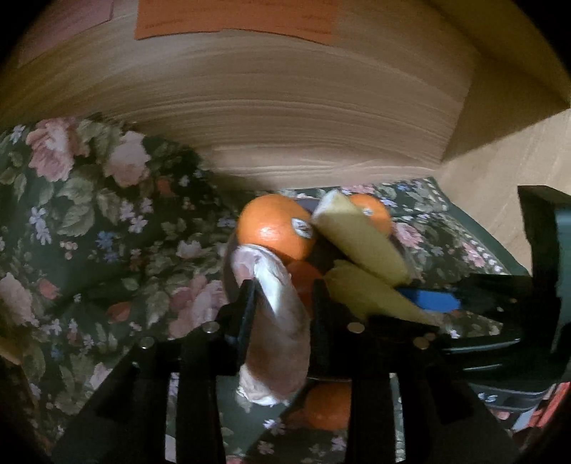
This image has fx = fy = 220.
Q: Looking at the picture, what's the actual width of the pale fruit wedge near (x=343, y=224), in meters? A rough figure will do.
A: around 0.03 m
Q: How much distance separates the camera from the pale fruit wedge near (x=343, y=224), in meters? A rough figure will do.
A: around 0.16 m
